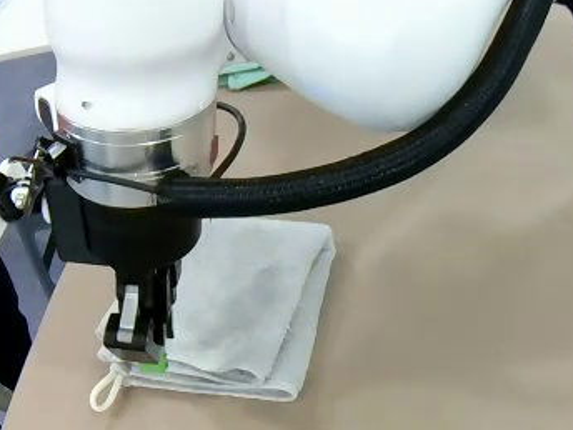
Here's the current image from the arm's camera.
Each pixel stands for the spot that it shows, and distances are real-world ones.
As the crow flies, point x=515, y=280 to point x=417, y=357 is 4.8 inches.
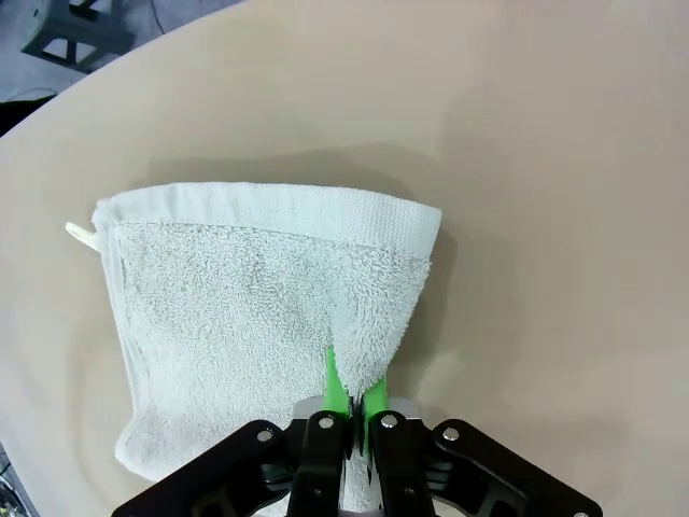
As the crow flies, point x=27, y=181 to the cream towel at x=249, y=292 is 9.9 inches.
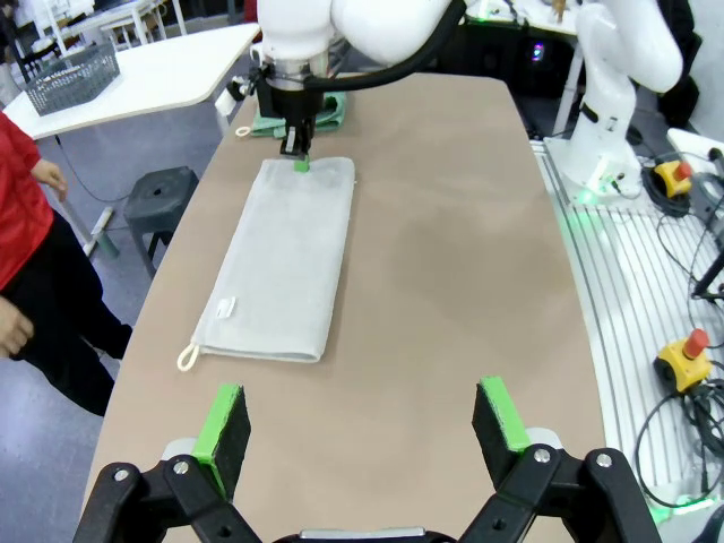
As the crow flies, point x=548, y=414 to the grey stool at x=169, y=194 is 56.8 inches.
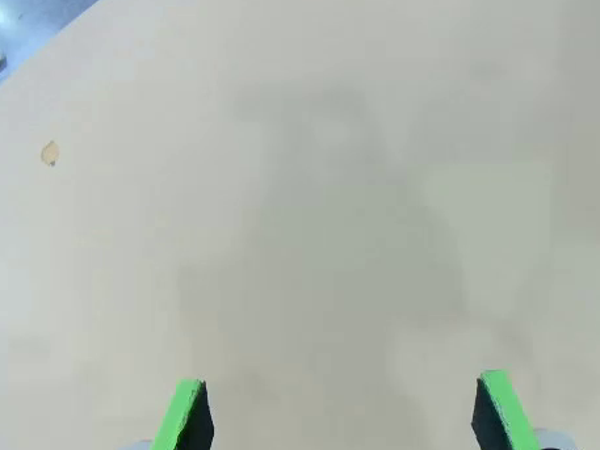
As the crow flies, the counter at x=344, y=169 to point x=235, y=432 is 6.5 inches.
